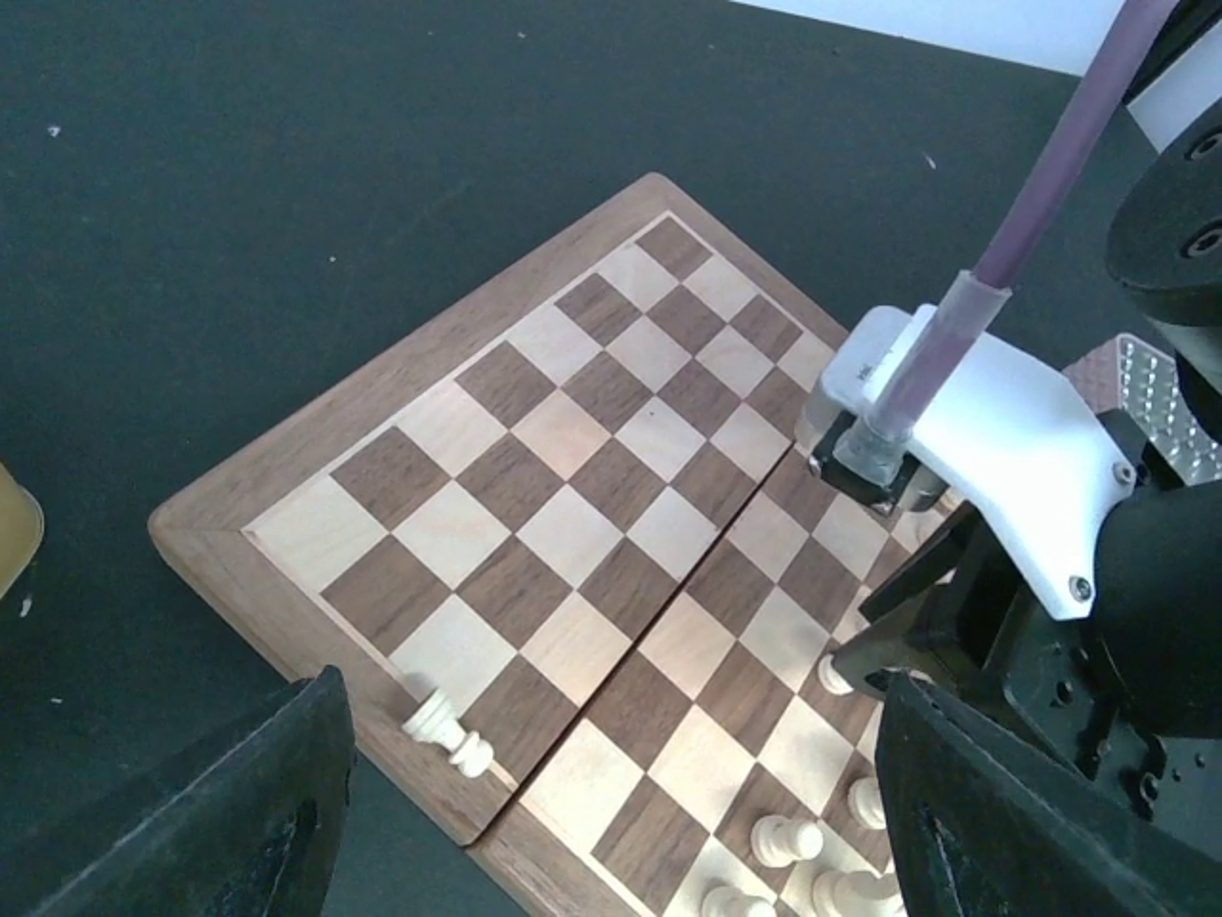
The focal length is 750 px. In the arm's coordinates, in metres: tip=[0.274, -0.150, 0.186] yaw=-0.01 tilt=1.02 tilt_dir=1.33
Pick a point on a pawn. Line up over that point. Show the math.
Pawn: pixel (434, 725)
Where the gripper would land: (441, 818)
Error right in the picture ≈ -0.006 m
Error up in the picture ≈ 0.026 m
Picture right, in the arm's axes = (cos(yaw), sin(yaw)) = (cos(-0.01), sin(-0.01)) = (1.000, -0.010)
Picture up, in the arm's axes = (-sin(yaw), cos(yaw)) = (0.010, 1.000)
Move = error right * picture right + error up * picture up = -0.006 * (1.000, -0.010) + 0.026 * (0.010, 1.000) = (-0.006, 0.026) m
Target = tip + move = (0.274, -0.150) + (-0.006, 0.026) = (0.268, -0.124) m
Length of the move = sqrt((-0.006)^2 + 0.026^2) = 0.027 m
Lined up to begin with (within 0.02 m)? 0.027 >= 0.02, so no
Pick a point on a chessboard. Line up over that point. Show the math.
Chessboard: pixel (478, 520)
Where the gripper would land: (441, 818)
Error right in the picture ≈ 0.001 m
Error up in the picture ≈ 0.097 m
Picture right, in the arm's axes = (cos(yaw), sin(yaw)) = (cos(-0.01), sin(-0.01)) = (1.000, -0.010)
Picture up, in the arm's axes = (-sin(yaw), cos(yaw)) = (0.010, 1.000)
Move = error right * picture right + error up * picture up = 0.001 * (1.000, -0.010) + 0.097 * (0.010, 1.000) = (0.002, 0.097) m
Target = tip + move = (0.274, -0.150) + (0.002, 0.097) = (0.276, -0.053) m
Length of the move = sqrt(0.002^2 + 0.097^2) = 0.097 m
Lined up to begin with (within 0.02 m)? 0.097 >= 0.02, so no
